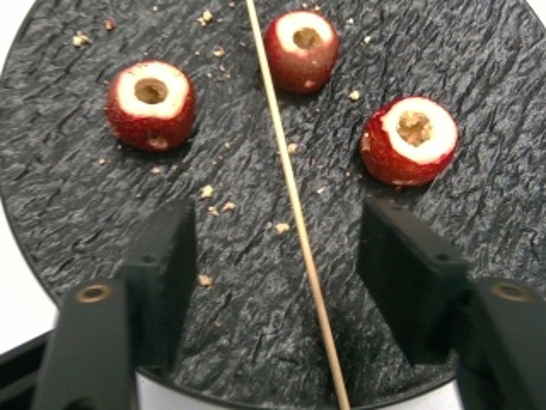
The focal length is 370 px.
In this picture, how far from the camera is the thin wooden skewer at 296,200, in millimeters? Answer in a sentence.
In camera coordinates, the thin wooden skewer at 296,200 has a depth of 132 mm.
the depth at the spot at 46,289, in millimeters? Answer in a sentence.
The range from the camera to the spot at 46,289 is 105 mm.
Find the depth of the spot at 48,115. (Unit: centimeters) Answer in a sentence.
From the viewpoint of this photo, the spot at 48,115 is 12 cm away.
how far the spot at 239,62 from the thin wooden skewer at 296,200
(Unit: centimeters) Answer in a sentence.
The estimated distance from the thin wooden skewer at 296,200 to the spot at 239,62 is 6 cm.
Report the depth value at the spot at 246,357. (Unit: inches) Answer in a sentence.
From where the picture was taken, the spot at 246,357 is about 4 in away.
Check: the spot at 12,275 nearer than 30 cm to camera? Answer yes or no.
Yes.
